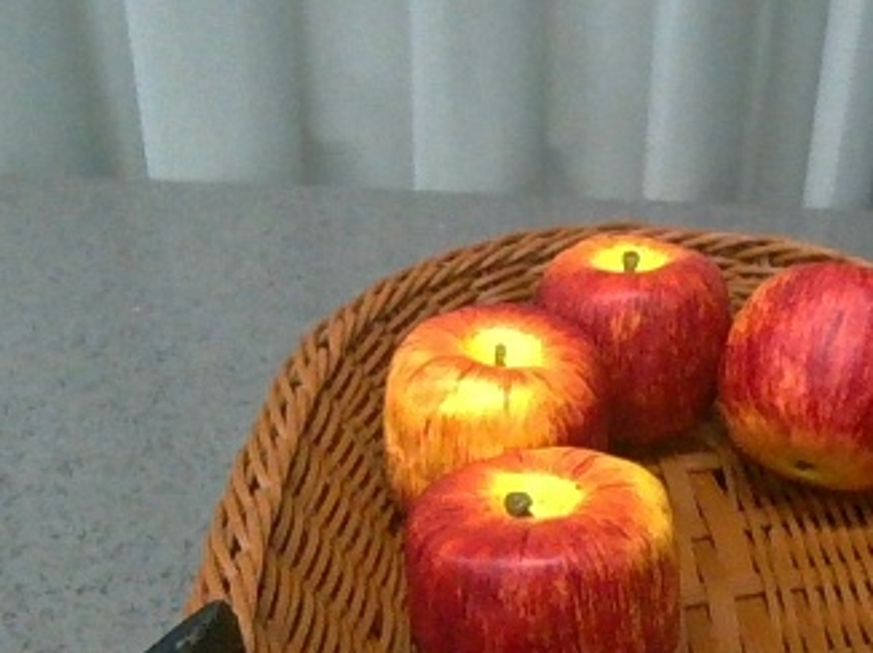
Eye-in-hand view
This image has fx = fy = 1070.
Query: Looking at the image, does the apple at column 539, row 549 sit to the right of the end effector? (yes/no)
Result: no
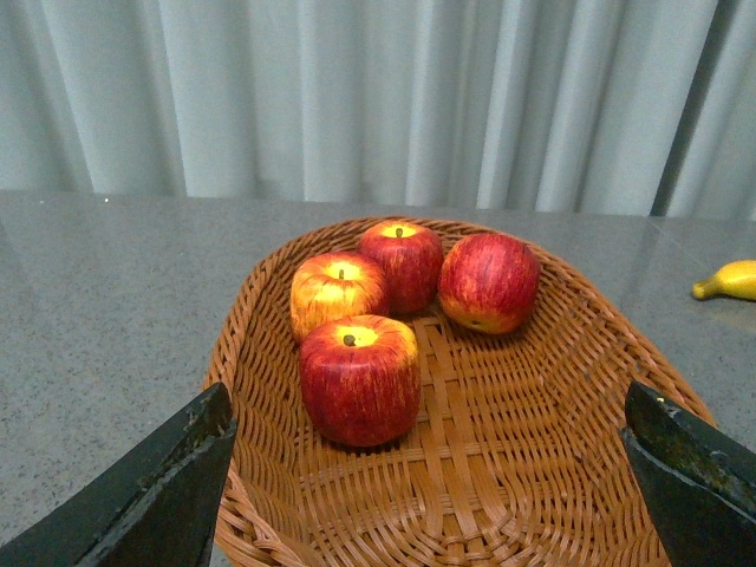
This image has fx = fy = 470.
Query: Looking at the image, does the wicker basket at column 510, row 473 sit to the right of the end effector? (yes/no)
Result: yes
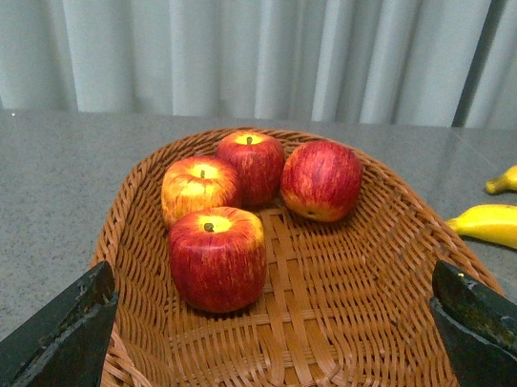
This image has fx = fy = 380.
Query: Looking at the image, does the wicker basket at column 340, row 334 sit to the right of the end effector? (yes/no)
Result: yes
